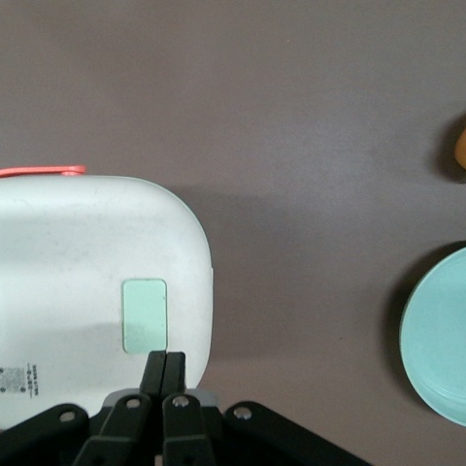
**I'd like the distance from the camera to the plate. Reply in plain English.**
The plate sits about 39.1 centimetres away.

**Grasp planning: width of the green button? Reply in plain English.**
2.6 centimetres, roughly.

**Longest visible extent of the green button? Reply in plain English.**
It's 4.5 centimetres long.

**How far does the camera sit from the green button? Reply in plain English.**
21.7 centimetres, roughly.

**How far is the cooker from where the picture was taken? Reply in plain English.**
Estimated at 21.6 centimetres.

